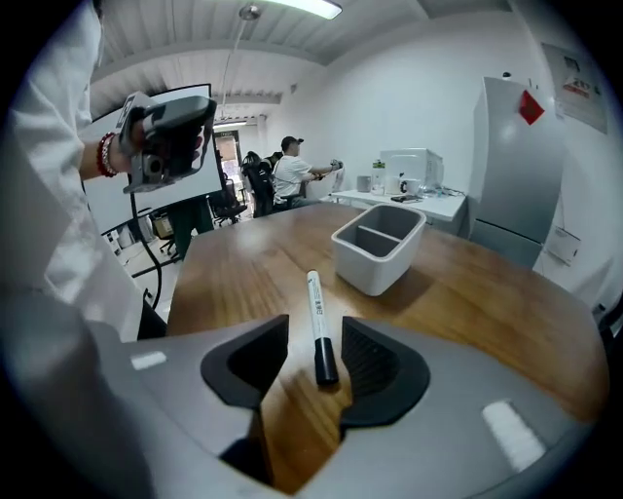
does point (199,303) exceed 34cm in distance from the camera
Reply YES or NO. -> NO.
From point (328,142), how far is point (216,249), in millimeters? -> roughly 2617mm
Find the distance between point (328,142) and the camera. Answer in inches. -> Its depth is about 87in.
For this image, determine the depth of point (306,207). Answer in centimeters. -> Depth: 64cm.
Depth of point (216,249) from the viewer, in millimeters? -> Depth: 335mm.
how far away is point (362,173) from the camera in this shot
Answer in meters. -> Around 1.88m.
